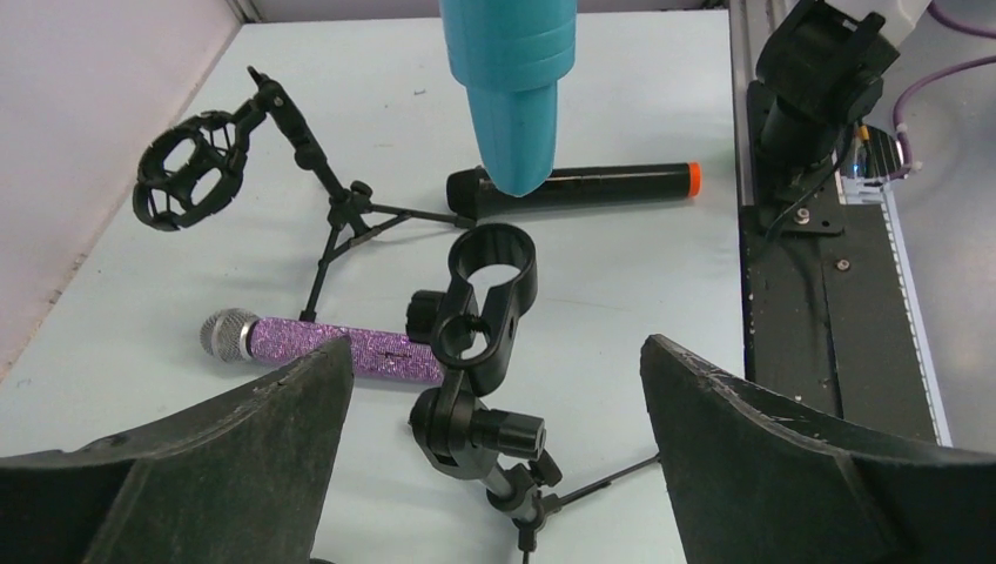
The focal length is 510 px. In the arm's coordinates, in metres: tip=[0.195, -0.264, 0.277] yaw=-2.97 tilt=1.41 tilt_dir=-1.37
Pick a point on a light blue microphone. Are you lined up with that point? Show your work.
Light blue microphone: at (510, 35)
Spot straight below the gripper: (496, 347)
Gap right in the image ≈ 0.015 m
Gap up in the image ≈ 0.047 m
Image right, in the arm's axes = (cos(yaw), sin(yaw)) = (cos(-2.97), sin(-2.97)) = (-0.985, -0.171)
Image up, in the arm's axes = (-sin(yaw), cos(yaw)) = (0.171, -0.985)
Move = gap right × image right + gap up × image up = 0.015 × (-0.985, -0.171) + 0.047 × (0.171, -0.985) = (-0.007, -0.049) m
Target = tip + move = (0.195, -0.264) + (-0.007, -0.049) = (0.188, -0.313) m
Length of the move = √((-0.007)² + (-0.049)²) = 0.049 m
Lined up (within 0.02 m)? 0.049 ≥ 0.02, so no
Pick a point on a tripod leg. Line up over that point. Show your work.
Tripod leg: at (334, 252)
Spot straight below the gripper: (496, 347)
Gap right in the image ≈ -0.199 m
Gap up in the image ≈ 0.210 m
Image right, in the arm's axes = (cos(yaw), sin(yaw)) = (cos(-2.97), sin(-2.97)) = (-0.985, -0.171)
Image up, in the arm's axes = (-sin(yaw), cos(yaw)) = (0.171, -0.985)
Move = gap right × image right + gap up × image up = -0.199 × (-0.985, -0.171) + 0.210 × (0.171, -0.985) = (0.232, -0.173) m
Target = tip + move = (0.195, -0.264) + (0.232, -0.173) = (0.427, -0.437) m
Length of the move = √(0.232² + (-0.173)²) = 0.289 m
Already lined up (within 0.02 m)? 0.289 ≥ 0.02, so no
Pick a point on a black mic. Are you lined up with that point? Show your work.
Black mic: at (641, 182)
Spot straight below the gripper: (496, 347)
Gap right in the image ≈ 0.094 m
Gap up in the image ≈ 0.267 m
Image right, in the arm's axes = (cos(yaw), sin(yaw)) = (cos(-2.97), sin(-2.97)) = (-0.985, -0.171)
Image up, in the arm's axes = (-sin(yaw), cos(yaw)) = (0.171, -0.985)
Move = gap right × image right + gap up × image up = 0.094 × (-0.985, -0.171) + 0.267 × (0.171, -0.985) = (-0.047, -0.279) m
Target = tip + move = (0.195, -0.264) + (-0.047, -0.279) = (0.148, -0.543) m
Length of the move = √((-0.047)² + (-0.279)²) = 0.283 m
Lined up (within 0.02 m)? 0.283 ≥ 0.02, so no
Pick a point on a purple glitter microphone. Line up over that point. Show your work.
Purple glitter microphone: at (243, 335)
Spot straight below the gripper: (496, 347)
Gap right in the image ≈ -0.269 m
Gap up in the image ≈ 0.128 m
Image right, in the arm's axes = (cos(yaw), sin(yaw)) = (cos(-2.97), sin(-2.97)) = (-0.985, -0.171)
Image up, in the arm's axes = (-sin(yaw), cos(yaw)) = (0.171, -0.985)
Move = gap right × image right + gap up × image up = -0.269 × (-0.985, -0.171) + 0.128 × (0.171, -0.985) = (0.287, -0.080) m
Target = tip + move = (0.195, -0.264) + (0.287, -0.080) = (0.482, -0.344) m
Length of the move = √(0.287² + (-0.080)²) = 0.298 m
Already lined up (within 0.02 m)? 0.298 ≥ 0.02, so no
